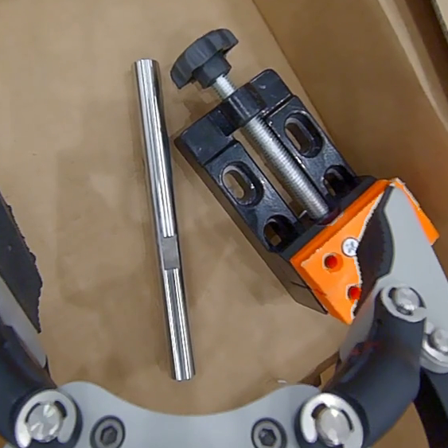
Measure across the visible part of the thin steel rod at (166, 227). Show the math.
True span ≈ 15.2 cm
Opposite edges: (145, 59), (186, 380)
Span in the image = √((186 − 145)² + (380 − 59)²) = 324 px
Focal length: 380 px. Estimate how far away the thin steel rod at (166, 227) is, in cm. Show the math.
Distance = focal length × true span / span in the image = 380 × 15.2 / 324 = 17.8 cm
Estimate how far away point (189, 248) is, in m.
0.19
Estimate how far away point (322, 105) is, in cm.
20.1
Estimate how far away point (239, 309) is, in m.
0.19
